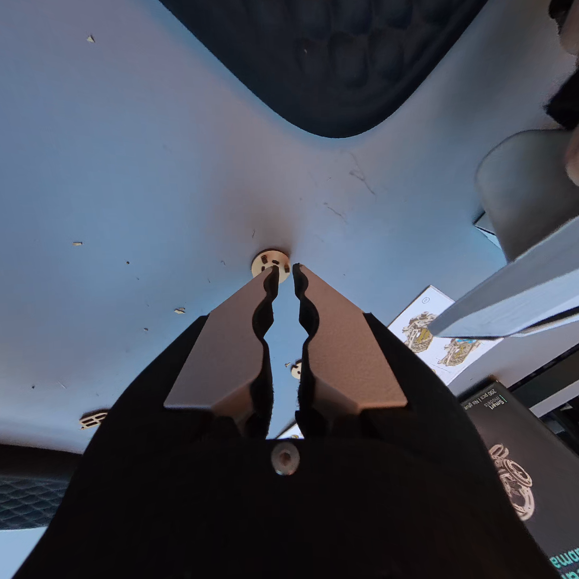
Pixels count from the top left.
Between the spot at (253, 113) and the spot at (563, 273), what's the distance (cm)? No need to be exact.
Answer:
13 cm
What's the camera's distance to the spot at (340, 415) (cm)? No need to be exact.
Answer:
7 cm
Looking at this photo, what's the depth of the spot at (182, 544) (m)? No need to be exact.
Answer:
0.04 m
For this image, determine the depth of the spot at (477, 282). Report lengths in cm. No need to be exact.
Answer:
21 cm
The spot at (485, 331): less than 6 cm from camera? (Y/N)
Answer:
N
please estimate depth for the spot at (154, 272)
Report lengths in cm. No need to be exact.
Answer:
15 cm
